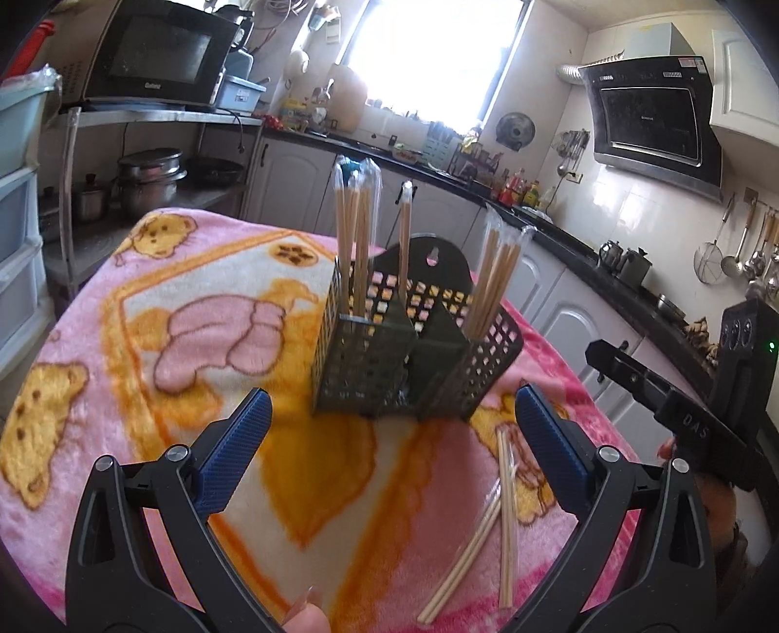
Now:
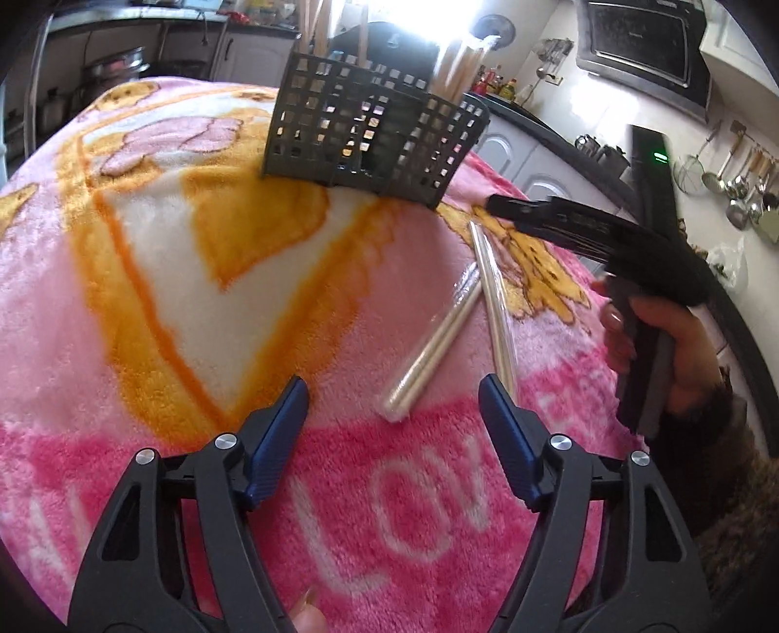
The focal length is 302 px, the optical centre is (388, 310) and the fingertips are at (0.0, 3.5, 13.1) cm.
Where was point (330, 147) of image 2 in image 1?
[376, 390]
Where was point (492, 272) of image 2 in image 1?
[512, 487]
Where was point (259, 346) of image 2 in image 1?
[336, 588]
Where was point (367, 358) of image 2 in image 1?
[409, 589]
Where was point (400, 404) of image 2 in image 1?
[429, 617]
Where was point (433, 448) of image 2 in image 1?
out of view
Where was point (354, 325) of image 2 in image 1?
[400, 567]
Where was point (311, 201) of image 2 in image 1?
[361, 444]
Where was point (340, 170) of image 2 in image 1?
[384, 406]
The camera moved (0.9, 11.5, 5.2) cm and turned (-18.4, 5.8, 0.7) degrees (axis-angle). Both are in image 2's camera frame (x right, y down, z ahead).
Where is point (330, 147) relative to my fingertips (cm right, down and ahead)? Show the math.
Same point in image 1: (376, 390)
Lens distortion: too large to triangulate
Depth: about 21.0 cm
Right of the camera: about -4.6 cm
Down from the camera: about -12.9 cm
Offset = (right, down, depth) - fingertips = (-4.6, -12.9, 21.0) - (0.0, 3.5, 13.1) = (-4.6, -16.4, 7.9) cm
Between the fingers? no
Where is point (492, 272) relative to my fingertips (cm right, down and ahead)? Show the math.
Same point in image 1: (512, 487)
Lens distortion: too large to triangulate
Depth: about 23.4 cm
Right of the camera: about 8.5 cm
Down from the camera: about -3.1 cm
Offset = (right, down, depth) - fingertips = (8.5, -3.1, 23.4) - (0.0, 3.5, 13.1) = (8.5, -6.6, 10.3) cm
Between the fingers? no
